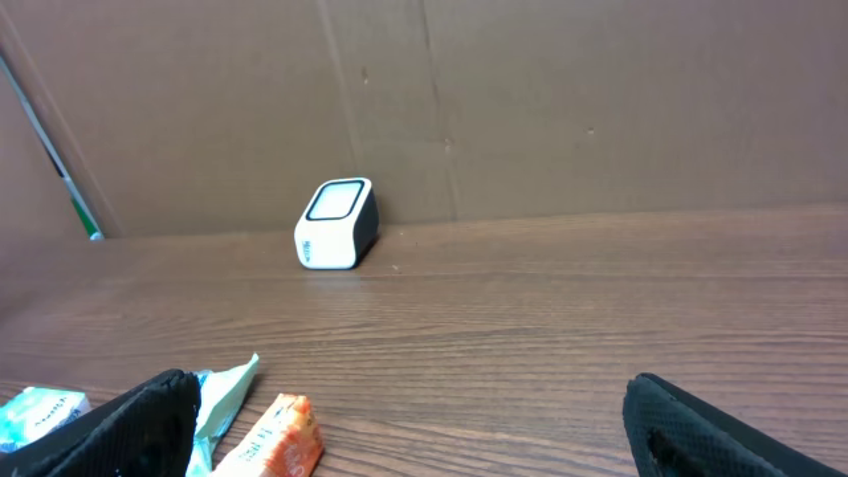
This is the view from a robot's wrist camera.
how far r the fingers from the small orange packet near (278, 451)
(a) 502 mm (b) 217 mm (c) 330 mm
(b)
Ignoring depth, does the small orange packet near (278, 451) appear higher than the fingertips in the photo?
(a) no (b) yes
(a)
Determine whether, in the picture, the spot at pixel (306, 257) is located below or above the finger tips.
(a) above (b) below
(a)
